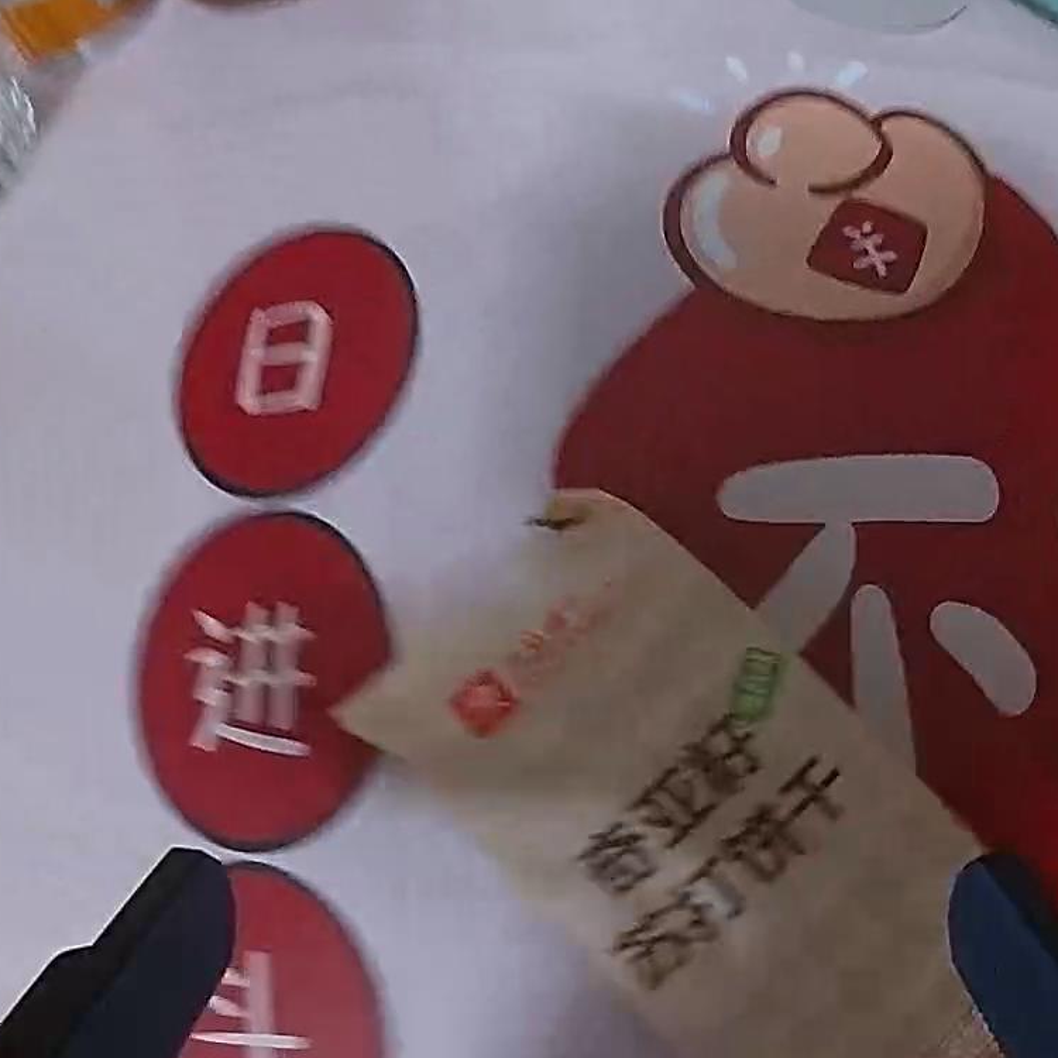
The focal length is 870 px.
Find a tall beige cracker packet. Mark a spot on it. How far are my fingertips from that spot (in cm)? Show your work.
Where the fingertips would meet: pixel (579, 841), depth ≈ 13.1 cm
Tall beige cracker packet: pixel (615, 725), depth ≈ 13.9 cm
Forward = object depth − fingertip depth = 13.9 − 13.1 = 0.8 cm
Right of the fingertips ≈ 0.6 cm
Down from the fingertips ≈ -1.7 cm
Straight-line distance = √(forward² + right² + down²) = √(0.8² + 0.6² + (-1.7)²) = 2.0 cm
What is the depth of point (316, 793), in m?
0.140
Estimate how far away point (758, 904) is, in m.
0.132
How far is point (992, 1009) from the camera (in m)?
0.092
